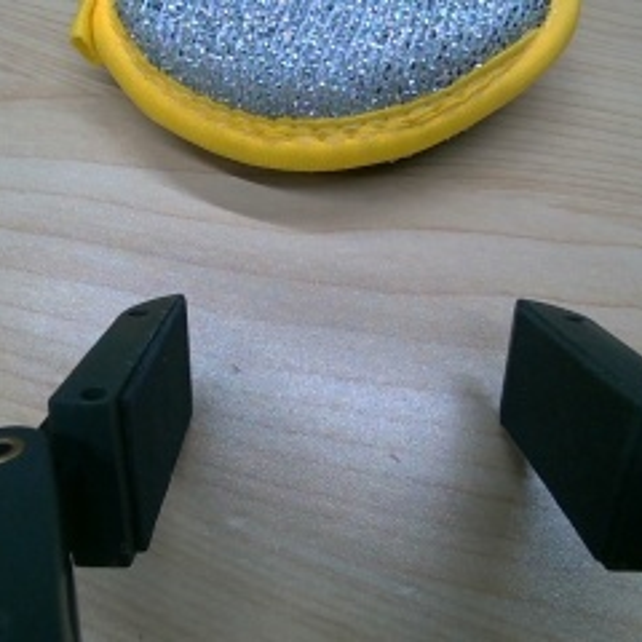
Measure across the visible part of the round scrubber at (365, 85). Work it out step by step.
Actual size ≈ 8.8 cm
Edges: (121, 85), (525, 85)
Size in the image = 525 - 121 = 404 px
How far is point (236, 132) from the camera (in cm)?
12.1
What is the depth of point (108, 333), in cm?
8.1
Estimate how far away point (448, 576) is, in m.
0.097
